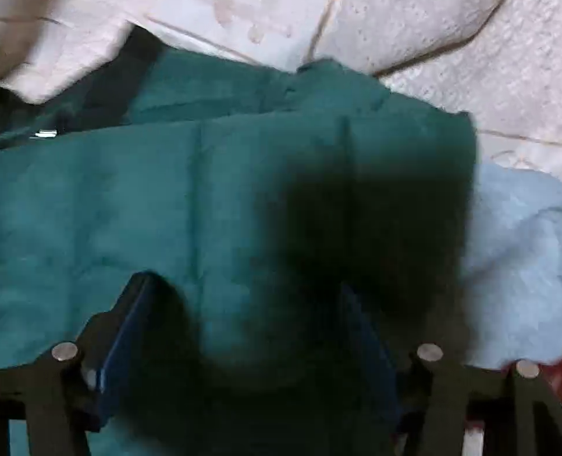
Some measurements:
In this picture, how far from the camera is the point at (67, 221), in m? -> Depth: 0.122 m.
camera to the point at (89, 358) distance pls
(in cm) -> Around 7.1 cm.
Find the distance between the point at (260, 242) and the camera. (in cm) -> Maybe 11.1 cm.
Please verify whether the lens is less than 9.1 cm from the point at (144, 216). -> no
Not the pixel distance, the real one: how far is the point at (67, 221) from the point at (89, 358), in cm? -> My estimate is 7.3 cm.
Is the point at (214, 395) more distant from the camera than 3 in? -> yes
